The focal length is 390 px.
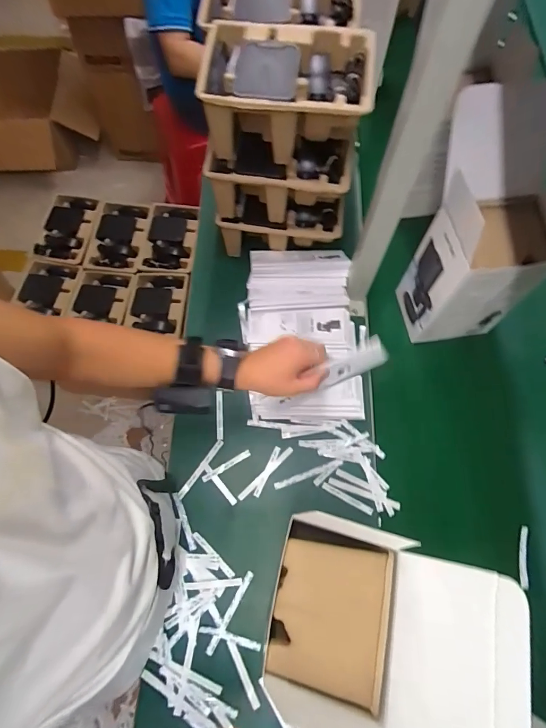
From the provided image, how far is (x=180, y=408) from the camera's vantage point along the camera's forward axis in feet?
1.540

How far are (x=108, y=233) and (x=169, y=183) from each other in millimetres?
911

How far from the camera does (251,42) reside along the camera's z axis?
21.59 inches

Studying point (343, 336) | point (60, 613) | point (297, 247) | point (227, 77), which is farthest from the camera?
point (297, 247)

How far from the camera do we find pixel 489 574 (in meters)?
0.295

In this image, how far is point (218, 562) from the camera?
0.591 m

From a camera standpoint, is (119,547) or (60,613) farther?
(119,547)

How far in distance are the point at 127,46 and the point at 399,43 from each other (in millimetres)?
983

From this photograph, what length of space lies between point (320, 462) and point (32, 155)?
1884 mm

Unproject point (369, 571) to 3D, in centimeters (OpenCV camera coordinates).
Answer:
(10.0, 21.6, 39.9)

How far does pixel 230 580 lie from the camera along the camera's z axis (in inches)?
22.80

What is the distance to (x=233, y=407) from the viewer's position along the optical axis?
0.682 m

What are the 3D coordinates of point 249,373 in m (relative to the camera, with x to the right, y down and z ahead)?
(-0.030, 0.013, 0.494)

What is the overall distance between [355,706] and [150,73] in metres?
1.871

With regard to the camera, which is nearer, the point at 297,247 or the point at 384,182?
the point at 384,182

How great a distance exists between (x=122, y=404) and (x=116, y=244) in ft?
1.998

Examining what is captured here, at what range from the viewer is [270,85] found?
0.505m

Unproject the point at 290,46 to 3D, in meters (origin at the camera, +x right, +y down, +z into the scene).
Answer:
(0.024, -0.426, 0.539)

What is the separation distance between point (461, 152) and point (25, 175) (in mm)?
1921

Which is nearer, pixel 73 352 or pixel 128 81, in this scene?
pixel 73 352

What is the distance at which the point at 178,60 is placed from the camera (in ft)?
3.151

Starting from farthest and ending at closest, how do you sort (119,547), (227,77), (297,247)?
1. (297,247)
2. (227,77)
3. (119,547)

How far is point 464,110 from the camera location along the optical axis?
1.703ft
